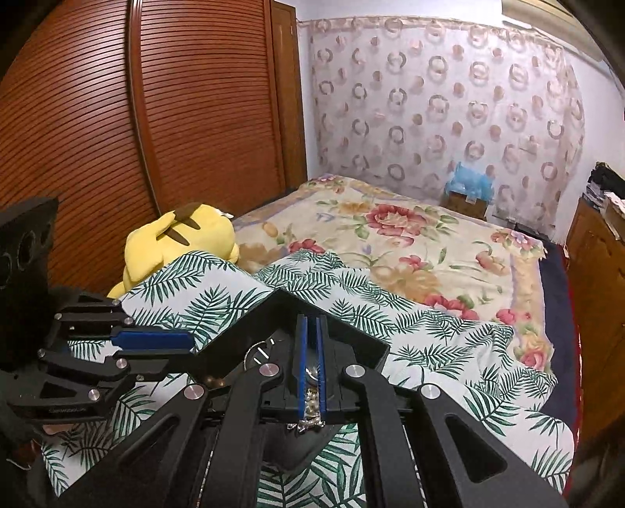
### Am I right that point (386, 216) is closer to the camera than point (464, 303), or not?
No

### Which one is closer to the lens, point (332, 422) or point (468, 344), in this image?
It's point (332, 422).

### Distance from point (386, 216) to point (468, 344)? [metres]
My estimate is 0.740 m.

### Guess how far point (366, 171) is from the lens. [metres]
It's 1.954 m away.

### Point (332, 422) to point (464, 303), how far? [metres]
Around 0.702 m.

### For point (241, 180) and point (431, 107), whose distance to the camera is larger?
Point (431, 107) sits farther back.

